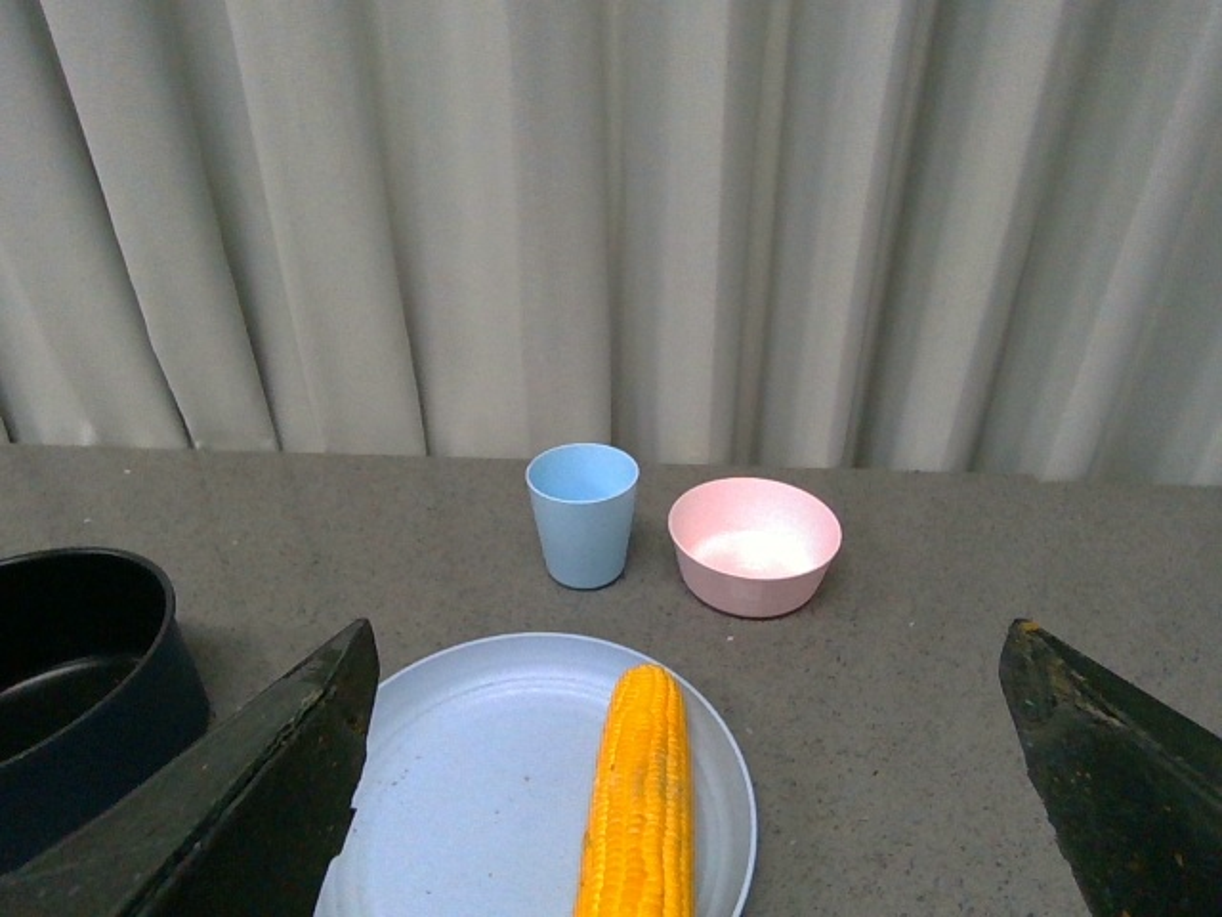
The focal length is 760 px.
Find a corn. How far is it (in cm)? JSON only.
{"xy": [638, 799], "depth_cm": 33.8}
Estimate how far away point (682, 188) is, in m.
0.588
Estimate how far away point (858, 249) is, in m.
0.602
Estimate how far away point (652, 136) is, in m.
0.585
